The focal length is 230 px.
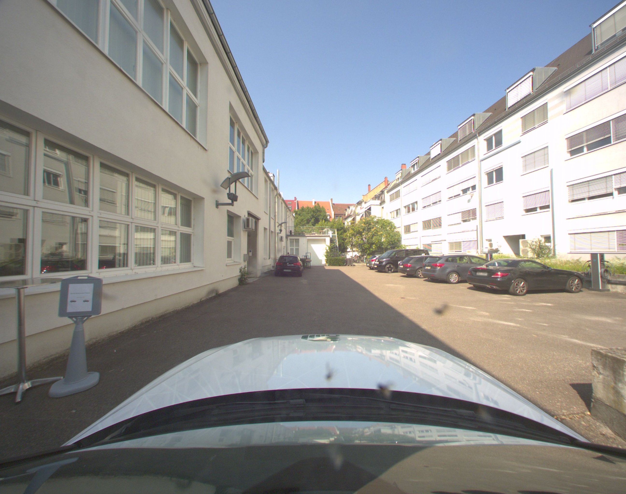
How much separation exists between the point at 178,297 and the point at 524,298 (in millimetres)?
10626

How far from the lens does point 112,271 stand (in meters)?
4.32

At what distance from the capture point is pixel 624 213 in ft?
40.8

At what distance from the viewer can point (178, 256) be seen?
6430 millimetres

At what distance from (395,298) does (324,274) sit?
346 inches

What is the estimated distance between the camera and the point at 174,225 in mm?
6668

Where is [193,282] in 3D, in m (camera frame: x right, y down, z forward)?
(-3.49, 1.02, 6.59)

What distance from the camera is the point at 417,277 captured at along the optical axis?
14.5 m

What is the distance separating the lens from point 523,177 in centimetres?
1790

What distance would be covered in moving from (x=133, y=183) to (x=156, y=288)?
225cm

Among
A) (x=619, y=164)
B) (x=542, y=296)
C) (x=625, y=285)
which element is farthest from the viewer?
(x=619, y=164)

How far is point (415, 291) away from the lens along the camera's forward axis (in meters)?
9.41

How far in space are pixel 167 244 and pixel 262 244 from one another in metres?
11.2

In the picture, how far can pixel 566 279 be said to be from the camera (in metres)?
8.63

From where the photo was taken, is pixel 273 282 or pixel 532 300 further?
pixel 273 282

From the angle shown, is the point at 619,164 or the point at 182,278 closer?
the point at 182,278

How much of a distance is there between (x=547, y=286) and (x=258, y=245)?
13.3 m

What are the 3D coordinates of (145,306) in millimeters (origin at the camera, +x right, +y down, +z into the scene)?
(-3540, 1243, 4823)

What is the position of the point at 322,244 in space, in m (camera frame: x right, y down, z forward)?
(0.73, -0.17, 31.61)

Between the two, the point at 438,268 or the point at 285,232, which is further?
the point at 285,232

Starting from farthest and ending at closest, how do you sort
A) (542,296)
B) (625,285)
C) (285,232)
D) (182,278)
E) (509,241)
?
1. (285,232)
2. (509,241)
3. (625,285)
4. (542,296)
5. (182,278)

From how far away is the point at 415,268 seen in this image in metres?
14.6

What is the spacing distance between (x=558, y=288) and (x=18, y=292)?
14.9 m
